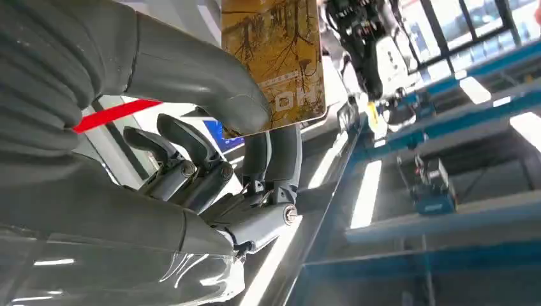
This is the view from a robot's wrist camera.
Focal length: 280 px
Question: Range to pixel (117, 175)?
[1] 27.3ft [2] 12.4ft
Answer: 2

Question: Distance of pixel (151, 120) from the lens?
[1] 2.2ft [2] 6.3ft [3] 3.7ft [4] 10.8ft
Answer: 4

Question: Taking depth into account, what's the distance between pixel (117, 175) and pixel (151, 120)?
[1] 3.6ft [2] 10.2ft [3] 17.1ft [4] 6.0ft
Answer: 1

